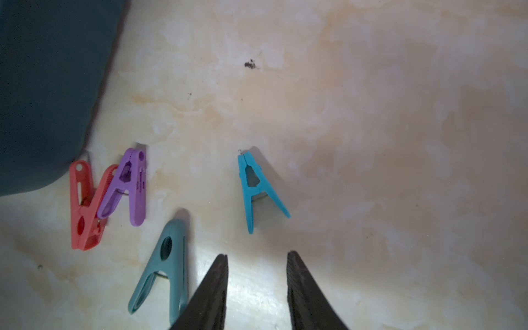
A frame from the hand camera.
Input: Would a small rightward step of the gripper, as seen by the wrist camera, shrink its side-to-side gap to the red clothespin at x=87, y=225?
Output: No
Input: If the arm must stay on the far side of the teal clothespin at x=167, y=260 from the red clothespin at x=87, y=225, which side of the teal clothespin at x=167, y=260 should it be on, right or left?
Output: Right
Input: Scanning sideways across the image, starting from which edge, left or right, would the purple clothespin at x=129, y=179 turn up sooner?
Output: Left
